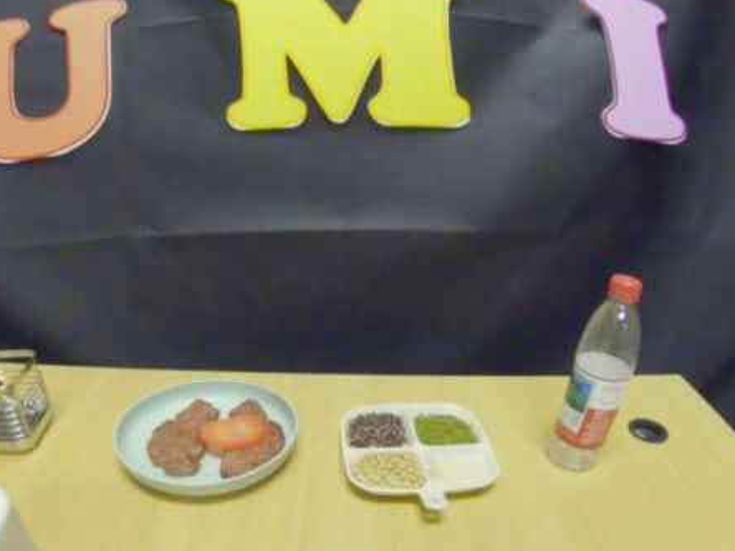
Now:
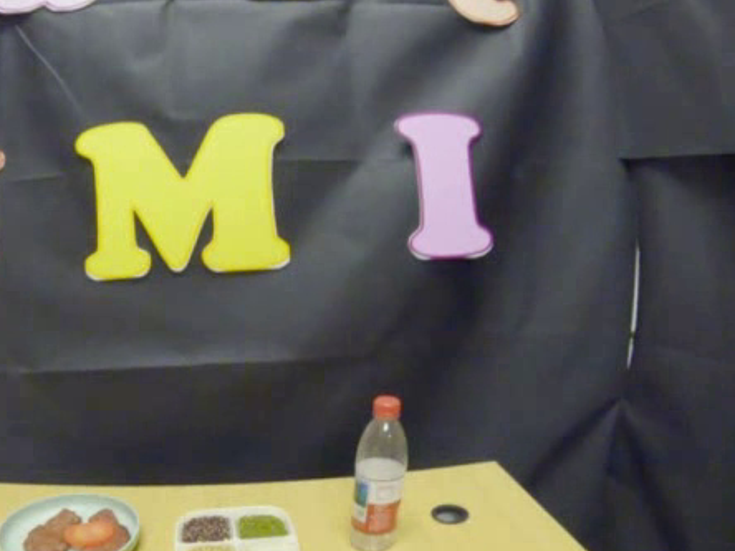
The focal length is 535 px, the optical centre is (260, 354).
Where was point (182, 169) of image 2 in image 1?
[344, 15]
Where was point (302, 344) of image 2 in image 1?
[483, 219]
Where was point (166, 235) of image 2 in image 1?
[325, 83]
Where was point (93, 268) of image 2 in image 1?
[237, 117]
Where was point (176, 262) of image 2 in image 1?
[337, 112]
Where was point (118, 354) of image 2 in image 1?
[268, 219]
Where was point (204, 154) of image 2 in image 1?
[369, 1]
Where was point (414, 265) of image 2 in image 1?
[607, 142]
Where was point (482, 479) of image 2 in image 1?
[673, 393]
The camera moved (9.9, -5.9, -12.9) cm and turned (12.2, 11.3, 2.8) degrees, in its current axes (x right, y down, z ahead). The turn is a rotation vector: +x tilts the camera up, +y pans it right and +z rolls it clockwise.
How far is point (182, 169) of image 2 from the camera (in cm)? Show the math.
In image 1: (344, 15)
Lens distortion: too large to triangulate
Estimated depth: about 84.3 cm
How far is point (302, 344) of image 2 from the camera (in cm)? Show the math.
In image 1: (483, 219)
Lens distortion: too large to triangulate
Estimated depth: about 92.4 cm
